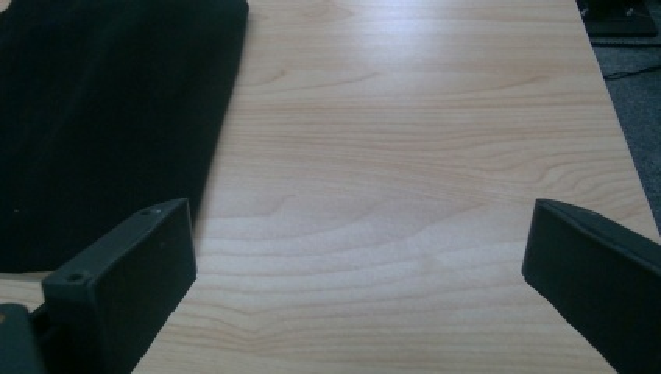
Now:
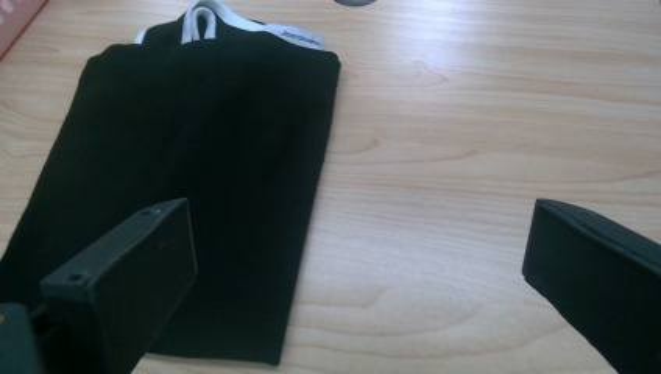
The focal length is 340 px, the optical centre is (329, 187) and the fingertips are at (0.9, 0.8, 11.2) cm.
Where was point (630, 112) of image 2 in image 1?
[520, 29]
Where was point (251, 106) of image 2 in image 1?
[155, 43]
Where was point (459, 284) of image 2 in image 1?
[358, 187]
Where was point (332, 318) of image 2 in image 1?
[236, 228]
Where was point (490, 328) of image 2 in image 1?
[385, 222]
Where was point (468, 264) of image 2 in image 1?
[367, 169]
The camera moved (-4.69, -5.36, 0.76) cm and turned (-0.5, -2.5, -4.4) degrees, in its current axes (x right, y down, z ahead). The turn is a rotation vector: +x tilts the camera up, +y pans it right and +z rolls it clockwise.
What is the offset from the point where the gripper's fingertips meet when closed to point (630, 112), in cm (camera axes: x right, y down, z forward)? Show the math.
In image 1: (520, 29)
Lens distortion: small
Corrected for the turn = (520, 29) rotated by (0.5, 2.5, 4.4) degrees = (553, 37)
Shift in x = 553 - 630 = -77 px
Pixels from centre = 553 - 329 = 224 px
Depth = (focal length * move right - pixels from centre * move ahead) / shift = (340 * (-4.69) - 224 * 0.76) / (-77) = (-1594.6 - 170.24) / (-77) = -1764.84 / (-77) = 22.9 cm
Right of the camera: about 20.6 cm
Down from the camera: about -5.1 cm
From the fingertips = (right, down, depth) - fingertips = (20.6, -5.1, 22.9) - (0.9, 0.8, 11.2) = (19.7, -5.9, 11.7) cm
Between the fingers? no
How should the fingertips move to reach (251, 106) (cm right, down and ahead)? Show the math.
In image 1: (155, 43)
Lens distortion: small
Corrected for the turn = (155, 43) rotated by (0.5, 2.5, 4.4) degrees = (184, 30)
Shift in y = 30 - 106 = -76 px
Pixels from centre = 30 - 187 = -157 px
Depth = (focal length * move down - pixels from centre * move ahead) / shift = (340 * (-5.36) - (-157) * 0.76) / (-76) = (-1822.4 - (-119.32)) / (-76) = -1703.08 / (-76) = 22.4 cm
Right of the camera = (x - centre x) * depth / focal length = (251 - 329) * 22.4 / 340 = -5.1 cm
Down from the camera = (y - centre y) * depth / focal length = (106 - 187) * 22.4 / 340 = -5.3 cm
From the fingertips = (right, down, depth) - fingertips = (-5.1, -5.3, 22.4) - (0.9, 0.8, 11.2) = (-6.0, -6.1, 11.2) cm
Between the fingers? no
